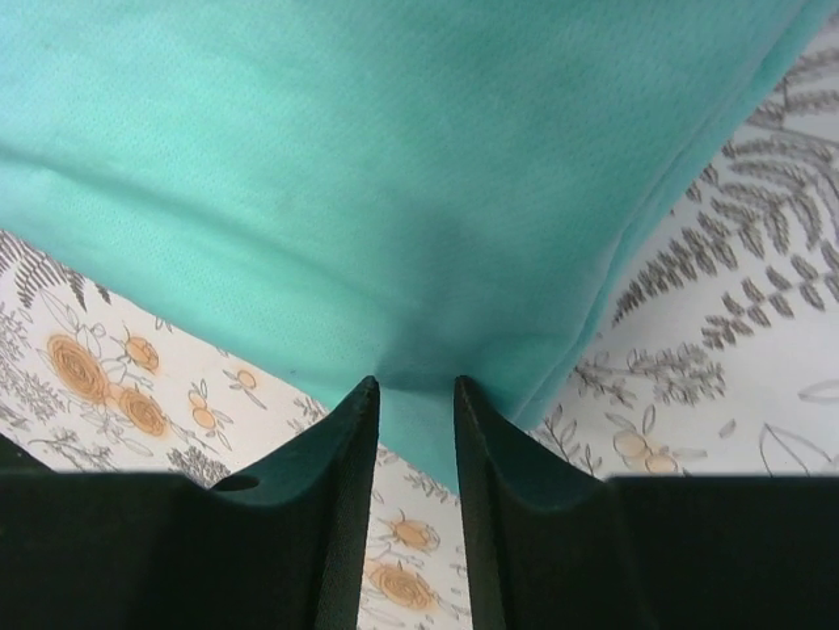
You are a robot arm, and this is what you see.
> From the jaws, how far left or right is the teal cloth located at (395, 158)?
left 0.4 centimetres
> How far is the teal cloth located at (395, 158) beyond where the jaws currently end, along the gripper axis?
1.7 centimetres
